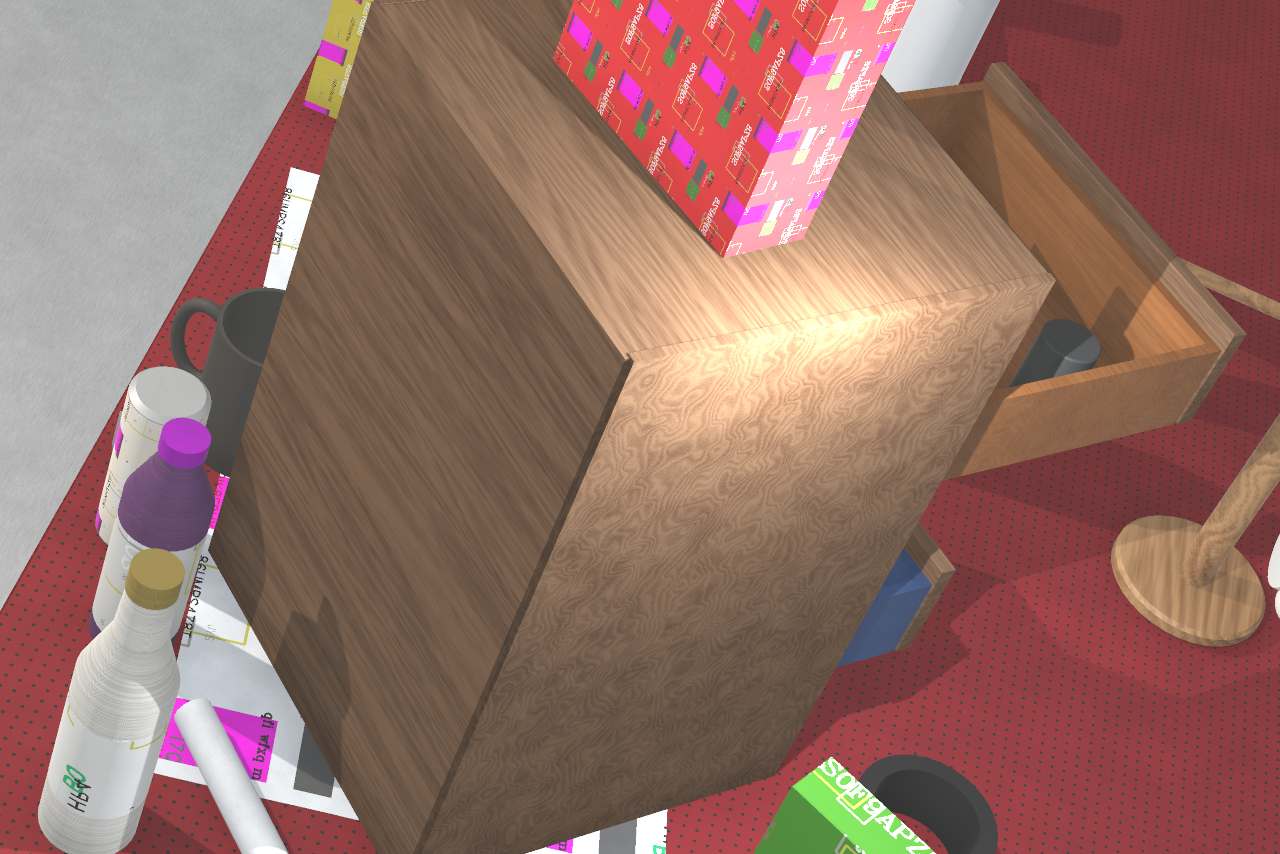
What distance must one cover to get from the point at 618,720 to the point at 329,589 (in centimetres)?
19.8

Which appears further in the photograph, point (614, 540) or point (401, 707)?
point (401, 707)

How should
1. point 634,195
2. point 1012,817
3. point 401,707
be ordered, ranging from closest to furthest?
1. point 634,195
2. point 401,707
3. point 1012,817

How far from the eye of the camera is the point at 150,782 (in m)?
1.535

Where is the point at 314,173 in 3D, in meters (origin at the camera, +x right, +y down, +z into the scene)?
(-0.259, -0.201, 2.058)

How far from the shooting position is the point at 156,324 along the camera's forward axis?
9.655 feet

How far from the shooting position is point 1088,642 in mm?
1956

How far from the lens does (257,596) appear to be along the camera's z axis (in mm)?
1695

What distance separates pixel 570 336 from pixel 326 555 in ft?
1.109

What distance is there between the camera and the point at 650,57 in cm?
138.5

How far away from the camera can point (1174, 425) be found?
85.75 inches

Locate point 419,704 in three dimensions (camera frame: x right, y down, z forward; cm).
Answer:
(-13.1, 16.5, 153.6)

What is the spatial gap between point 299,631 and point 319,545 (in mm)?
74

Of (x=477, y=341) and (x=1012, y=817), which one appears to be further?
(x=1012, y=817)

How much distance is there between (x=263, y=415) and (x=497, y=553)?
275mm

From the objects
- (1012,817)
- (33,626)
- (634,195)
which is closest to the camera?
(634,195)

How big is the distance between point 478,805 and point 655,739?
0.127 meters

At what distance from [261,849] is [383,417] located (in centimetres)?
27.6

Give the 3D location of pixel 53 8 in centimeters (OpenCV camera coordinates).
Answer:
(-74.4, -53.1, 328.4)

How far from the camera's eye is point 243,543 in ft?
5.572

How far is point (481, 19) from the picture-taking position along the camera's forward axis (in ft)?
4.790

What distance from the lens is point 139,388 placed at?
5.393 feet
